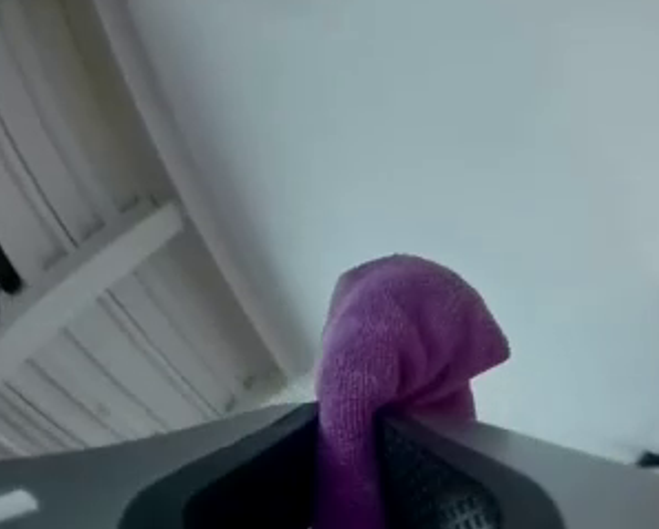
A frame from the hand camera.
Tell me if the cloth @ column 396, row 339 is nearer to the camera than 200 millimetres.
Yes
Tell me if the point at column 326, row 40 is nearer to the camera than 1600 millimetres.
Yes
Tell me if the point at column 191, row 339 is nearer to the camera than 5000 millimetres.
Yes
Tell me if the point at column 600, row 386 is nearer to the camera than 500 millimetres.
No
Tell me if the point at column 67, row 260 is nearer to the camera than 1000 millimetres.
No
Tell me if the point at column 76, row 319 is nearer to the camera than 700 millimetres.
No
